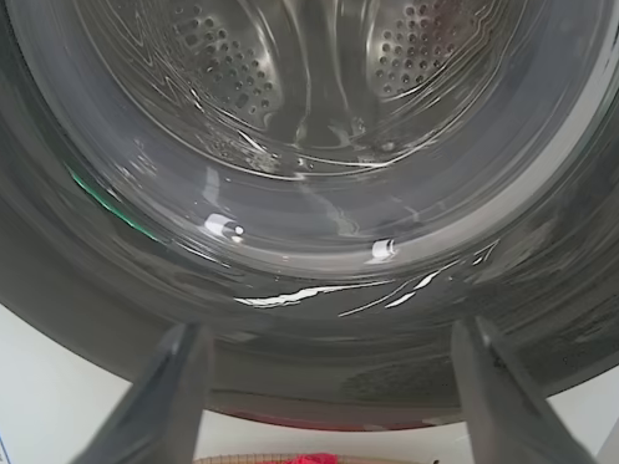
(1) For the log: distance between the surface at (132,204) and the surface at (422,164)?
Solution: 0.191 meters
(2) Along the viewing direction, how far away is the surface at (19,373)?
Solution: 0.444 meters
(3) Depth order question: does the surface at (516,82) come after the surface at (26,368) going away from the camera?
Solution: No
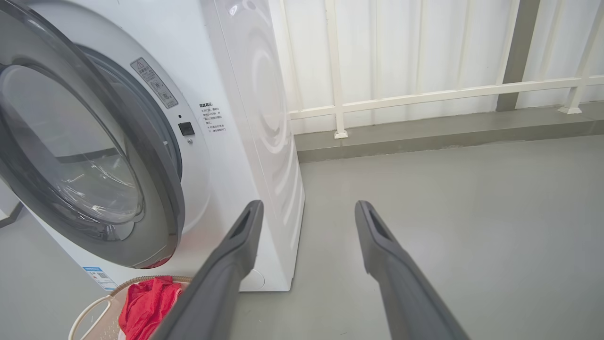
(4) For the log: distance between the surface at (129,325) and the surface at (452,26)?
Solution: 1.648 meters
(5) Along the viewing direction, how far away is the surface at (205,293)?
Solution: 0.066 meters
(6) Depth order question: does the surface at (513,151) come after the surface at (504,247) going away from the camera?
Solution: Yes
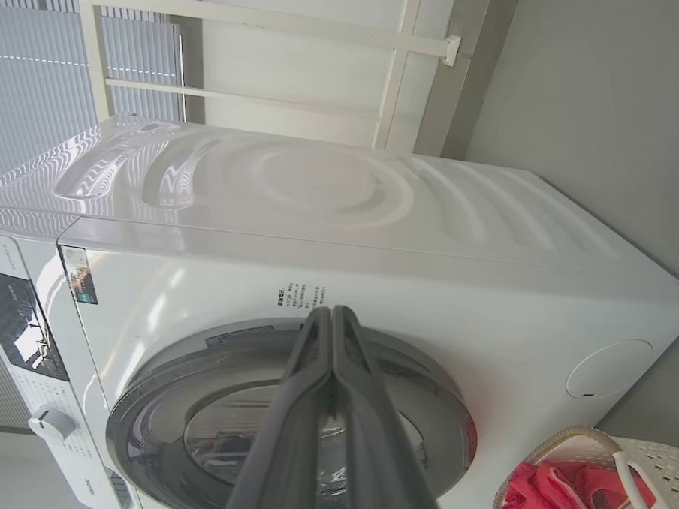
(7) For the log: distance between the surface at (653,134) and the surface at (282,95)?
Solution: 1.000 meters
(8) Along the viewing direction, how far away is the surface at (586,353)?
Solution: 0.441 meters
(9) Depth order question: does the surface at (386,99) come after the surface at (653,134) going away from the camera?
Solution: Yes
